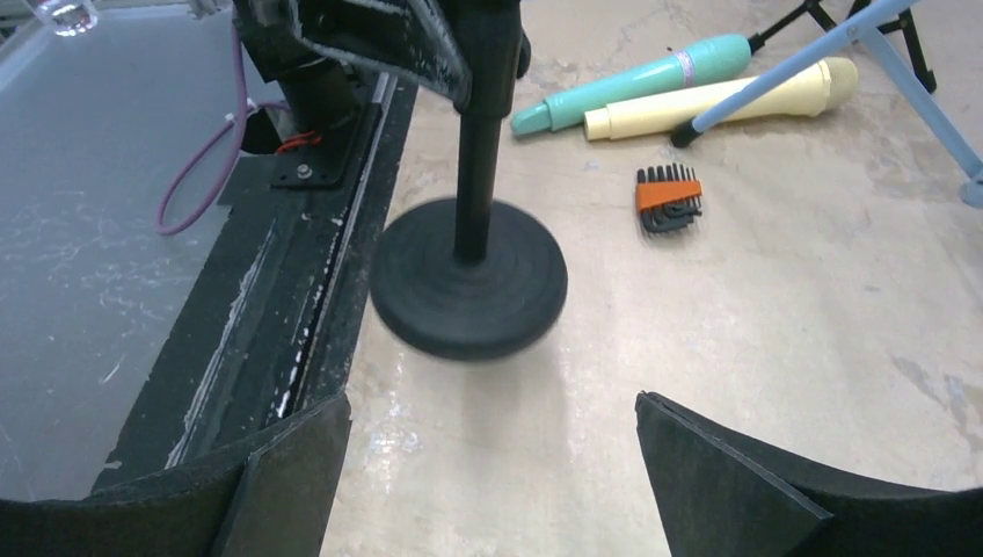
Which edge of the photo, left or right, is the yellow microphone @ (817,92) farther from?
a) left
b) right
a) left
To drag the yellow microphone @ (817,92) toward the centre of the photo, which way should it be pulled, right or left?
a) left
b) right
a) left
